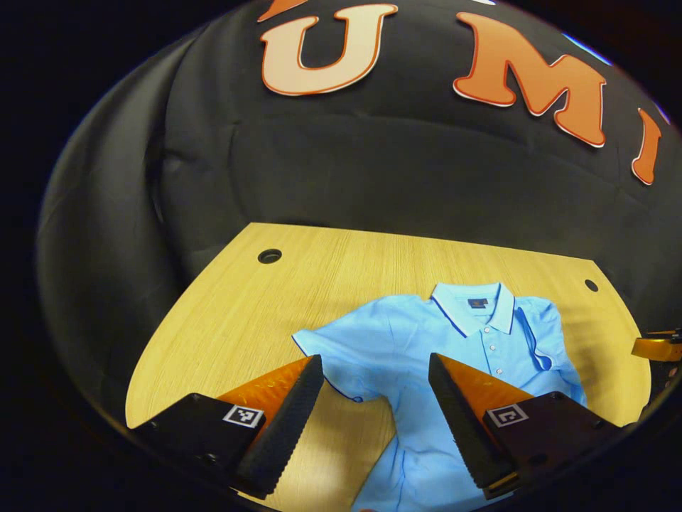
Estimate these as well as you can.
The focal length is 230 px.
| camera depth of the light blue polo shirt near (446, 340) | 11.1 in. |
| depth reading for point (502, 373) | 8.6 in. |
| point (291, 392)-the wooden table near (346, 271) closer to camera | Point (291, 392). |
